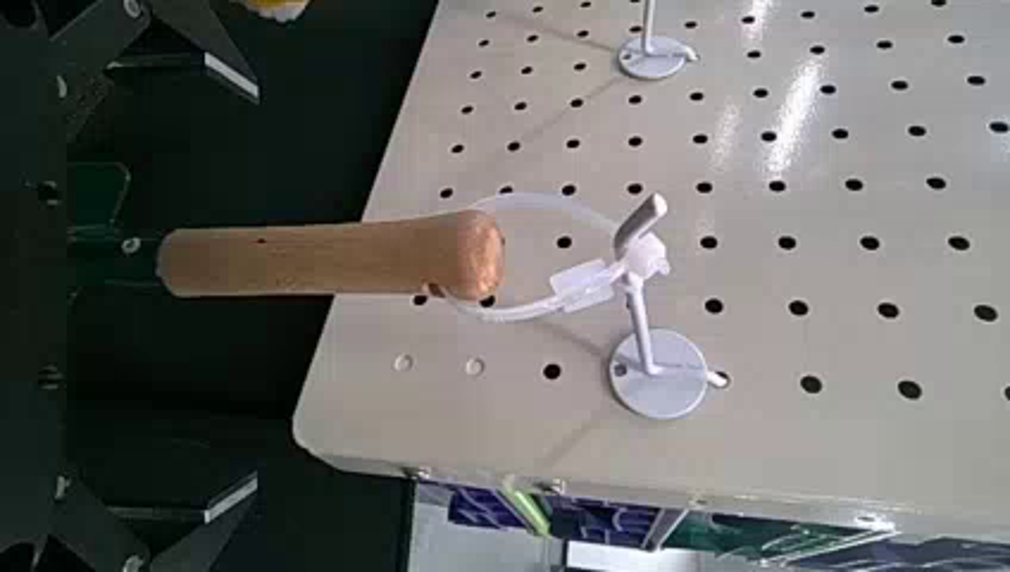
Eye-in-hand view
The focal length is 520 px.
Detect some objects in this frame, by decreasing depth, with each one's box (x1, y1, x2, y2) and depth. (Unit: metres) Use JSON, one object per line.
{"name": "white metal hook", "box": [617, 0, 698, 79], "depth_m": 0.264}
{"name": "white pegboard", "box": [295, 0, 1010, 541], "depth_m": 0.211}
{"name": "wooden handle tool", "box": [157, 210, 505, 300], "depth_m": 0.109}

